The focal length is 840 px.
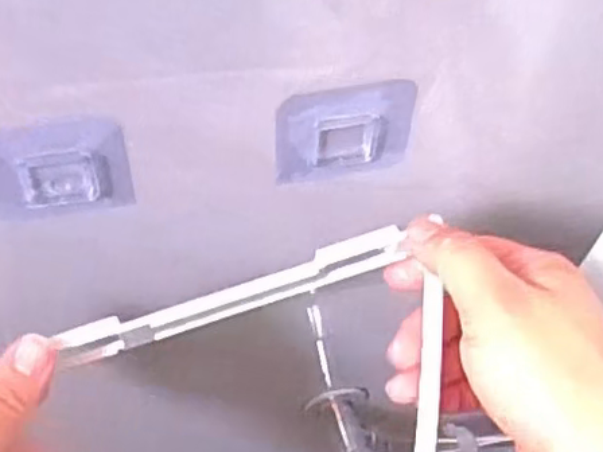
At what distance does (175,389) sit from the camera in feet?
2.491

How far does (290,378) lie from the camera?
2.546 ft

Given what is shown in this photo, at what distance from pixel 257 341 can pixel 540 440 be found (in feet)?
1.678

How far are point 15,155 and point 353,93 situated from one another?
0.425ft

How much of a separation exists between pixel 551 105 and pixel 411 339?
146 millimetres

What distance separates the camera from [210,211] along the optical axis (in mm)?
416

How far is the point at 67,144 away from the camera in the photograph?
0.318 meters

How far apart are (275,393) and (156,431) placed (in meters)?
0.111

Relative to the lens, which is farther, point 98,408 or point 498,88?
point 98,408

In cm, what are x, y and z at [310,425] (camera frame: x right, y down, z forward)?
(0.8, 18.4, 77.5)

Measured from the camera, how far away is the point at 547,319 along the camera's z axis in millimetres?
283

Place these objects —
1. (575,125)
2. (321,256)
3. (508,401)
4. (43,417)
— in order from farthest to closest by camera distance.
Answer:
(43,417) > (575,125) > (321,256) > (508,401)

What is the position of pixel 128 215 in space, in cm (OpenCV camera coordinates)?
(-8.3, -0.5, 40.6)

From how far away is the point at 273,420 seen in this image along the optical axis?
30.52 inches

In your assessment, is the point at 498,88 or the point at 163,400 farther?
the point at 163,400

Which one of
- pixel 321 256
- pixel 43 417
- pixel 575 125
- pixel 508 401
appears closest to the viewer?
pixel 508 401

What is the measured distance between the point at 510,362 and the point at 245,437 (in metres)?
0.527

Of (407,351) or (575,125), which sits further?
(575,125)

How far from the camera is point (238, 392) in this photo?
2.532ft

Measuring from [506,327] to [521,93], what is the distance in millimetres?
164

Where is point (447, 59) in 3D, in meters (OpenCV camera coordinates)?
(0.071, -0.081, 0.410)

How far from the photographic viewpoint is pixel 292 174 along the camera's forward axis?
355mm

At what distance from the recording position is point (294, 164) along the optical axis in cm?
35.1
